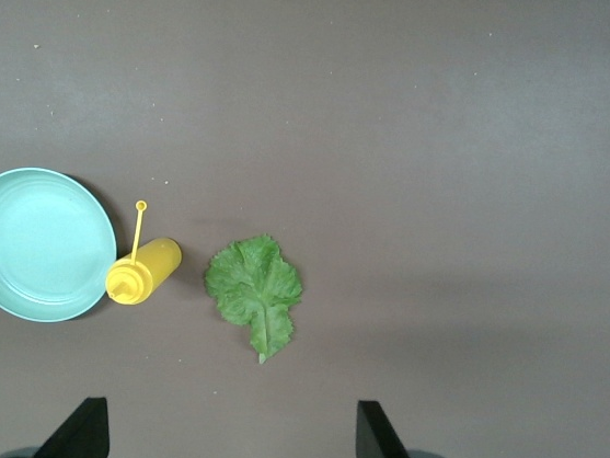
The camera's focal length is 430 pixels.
> On a mirror-reversed display of this view, which side of the green lettuce leaf would the yellow squeeze bottle at column 138, row 273 show up on, right or left? Format: JSON
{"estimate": "right"}
> Asked which side of the yellow squeeze bottle at column 138, row 273 the green lettuce leaf is on, which answer would be a lie, left or right? Format: JSON
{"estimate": "left"}
